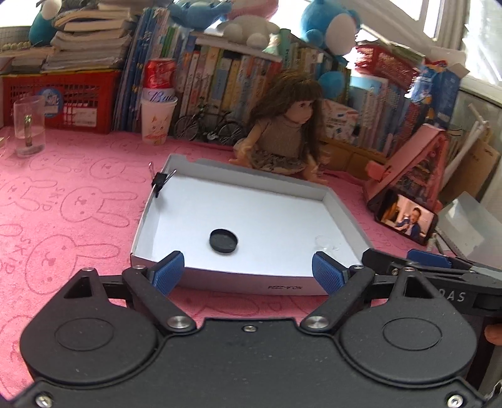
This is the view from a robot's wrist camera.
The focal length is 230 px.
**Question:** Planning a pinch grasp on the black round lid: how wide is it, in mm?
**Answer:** About 35 mm

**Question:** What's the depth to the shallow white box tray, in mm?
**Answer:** About 387 mm

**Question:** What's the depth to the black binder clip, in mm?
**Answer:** About 288 mm

